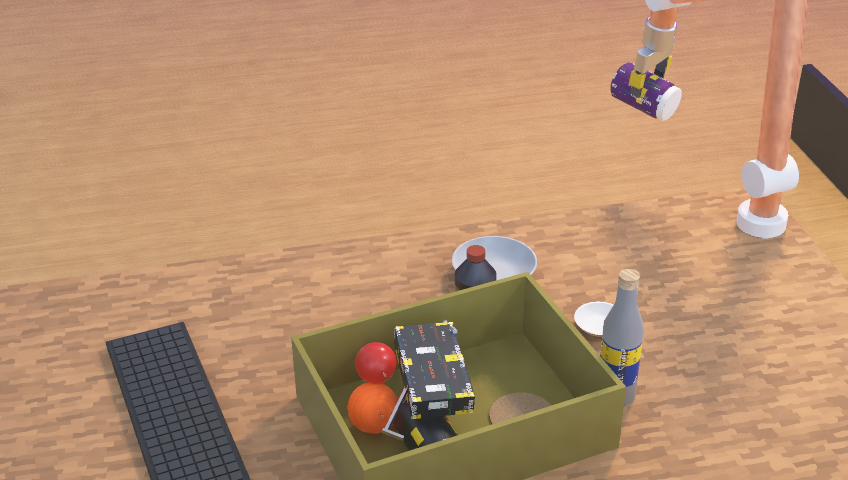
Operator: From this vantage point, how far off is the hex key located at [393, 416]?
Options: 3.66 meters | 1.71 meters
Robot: 1.71 meters
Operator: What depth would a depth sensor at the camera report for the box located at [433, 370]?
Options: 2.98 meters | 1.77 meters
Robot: 1.77 meters
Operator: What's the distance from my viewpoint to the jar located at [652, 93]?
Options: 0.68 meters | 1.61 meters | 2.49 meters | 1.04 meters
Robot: 2.49 meters
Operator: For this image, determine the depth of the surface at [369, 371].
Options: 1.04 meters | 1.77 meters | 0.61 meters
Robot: 1.77 meters
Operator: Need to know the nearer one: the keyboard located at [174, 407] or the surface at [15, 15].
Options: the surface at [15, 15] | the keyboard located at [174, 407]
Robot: the keyboard located at [174, 407]
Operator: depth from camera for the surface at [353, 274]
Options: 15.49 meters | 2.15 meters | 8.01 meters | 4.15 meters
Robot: 2.15 meters
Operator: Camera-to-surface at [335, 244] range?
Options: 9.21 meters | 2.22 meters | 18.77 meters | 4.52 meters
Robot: 2.22 meters
